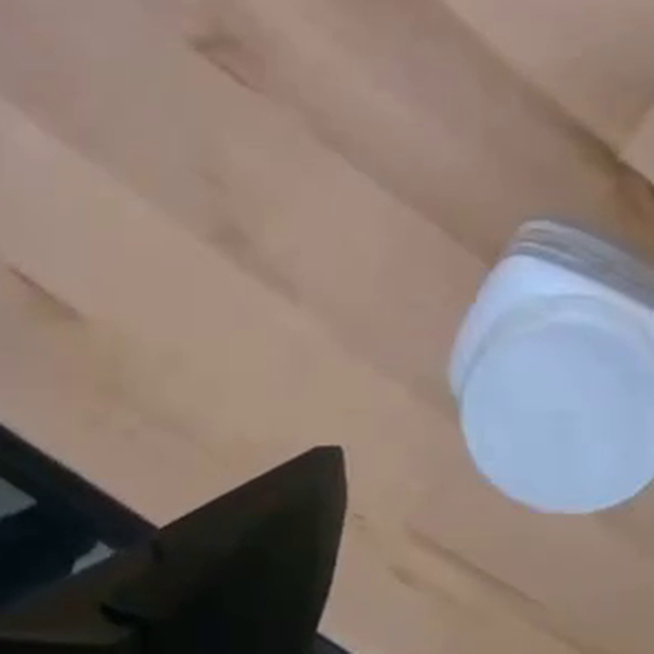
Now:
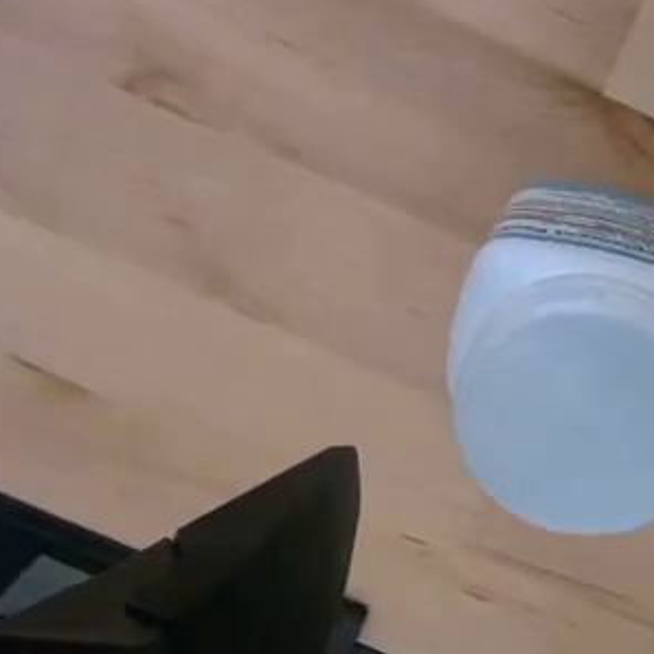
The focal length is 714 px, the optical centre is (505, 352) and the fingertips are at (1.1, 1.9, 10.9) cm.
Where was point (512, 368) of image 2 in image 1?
[526, 358]
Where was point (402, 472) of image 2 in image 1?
[362, 450]
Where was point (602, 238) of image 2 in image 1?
[605, 273]
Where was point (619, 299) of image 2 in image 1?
[621, 320]
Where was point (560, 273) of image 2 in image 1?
[573, 292]
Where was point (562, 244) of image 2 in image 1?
[573, 271]
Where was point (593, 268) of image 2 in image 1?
[600, 295]
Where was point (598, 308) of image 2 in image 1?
[605, 323]
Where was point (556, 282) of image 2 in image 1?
[569, 299]
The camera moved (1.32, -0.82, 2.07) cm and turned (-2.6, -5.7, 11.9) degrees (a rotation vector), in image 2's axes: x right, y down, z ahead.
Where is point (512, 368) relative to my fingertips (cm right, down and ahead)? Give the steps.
Match in image 1: (526, 358)
Lens distortion: small
Without the rotation = (526, 358) rotated by (2.6, 5.7, -11.9) degrees = (595, 314)
Disparity in x = 595 - 512 = 83 px
Pixels from centre = 595 - 505 = 90 px
Depth = (focal length * move right - pixels from centre * move ahead) / disparity = (714 * 1.32 - 90 * 2.07) / 83 = (942.48 - 186.3) / 83 = 756.18 / 83 = 9.1 cm
Right of the camera = (x - centre x) * depth / focal length = (512 - 505) * 9.1 / 714 = 0.1 cm
Down from the camera = (y - centre y) * depth / focal length = (368 - 352) * 9.1 / 714 = 0.2 cm
From the fingertips = (right, down, depth) - fingertips = (0.1, 0.2, 9.1) - (1.1, 1.9, 10.9) = (-1.0, -1.7, -1.8) cm
Between the fingers? no
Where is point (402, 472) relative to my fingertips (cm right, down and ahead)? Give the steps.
Match in image 1: (362, 450)
Lens distortion: small
Without the rotation = (362, 450) rotated by (2.6, 5.7, -11.9) degrees = (454, 436)
Disparity in x = 454 - 402 = 52 px
Pixels from centre = 454 - 505 = -51 px
Depth = (focal length * move right - pixels from centre * move ahead) / disparity = (714 * 1.32 - (-51) * 2.07) / 52 = (942.48 - (-105.57)) / 52 = 1048.05 / 52 = 20.2 cm
Right of the camera = (x - centre x) * depth / focal length = (402 - 505) * 20.2 / 714 = -2.9 cm
Down from the camera = (y - centre y) * depth / focal length = (472 - 352) * 20.2 / 714 = 3.4 cm
From the fingertips = (right, down, depth) - fingertips = (-2.9, 3.4, 20.2) - (1.1, 1.9, 10.9) = (-4.0, 1.5, 9.3) cm
Between the fingers? no
